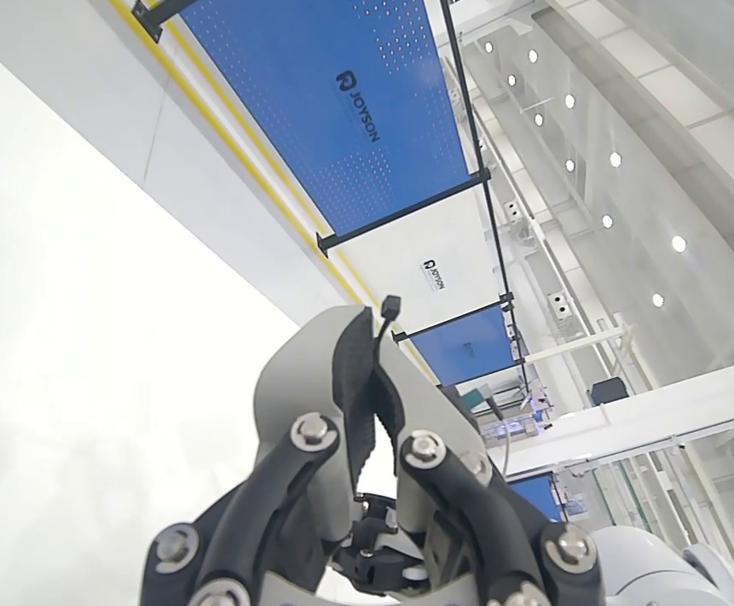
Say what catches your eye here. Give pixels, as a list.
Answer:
- black zip tie (391, 310)

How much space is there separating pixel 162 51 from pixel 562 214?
601.0cm

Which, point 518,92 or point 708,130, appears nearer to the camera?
point 708,130

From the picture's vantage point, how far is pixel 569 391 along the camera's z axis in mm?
5420

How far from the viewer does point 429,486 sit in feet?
0.260

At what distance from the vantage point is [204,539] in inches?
2.85

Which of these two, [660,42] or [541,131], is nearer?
[660,42]

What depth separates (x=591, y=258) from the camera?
5.940 meters

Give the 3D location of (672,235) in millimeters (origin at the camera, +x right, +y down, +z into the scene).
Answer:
(3752, -830, 4944)

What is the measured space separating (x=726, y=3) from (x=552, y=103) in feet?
8.443

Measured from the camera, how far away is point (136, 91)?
4.423ft

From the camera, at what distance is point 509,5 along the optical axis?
5.460 m

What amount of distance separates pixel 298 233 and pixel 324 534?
2542mm

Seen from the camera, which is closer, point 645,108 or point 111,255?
point 111,255

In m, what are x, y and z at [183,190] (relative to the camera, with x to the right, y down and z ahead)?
(-0.635, -0.388, 1.441)

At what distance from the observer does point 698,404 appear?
415.1cm

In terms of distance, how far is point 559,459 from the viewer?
4848 millimetres

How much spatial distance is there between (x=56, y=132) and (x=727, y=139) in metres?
5.715
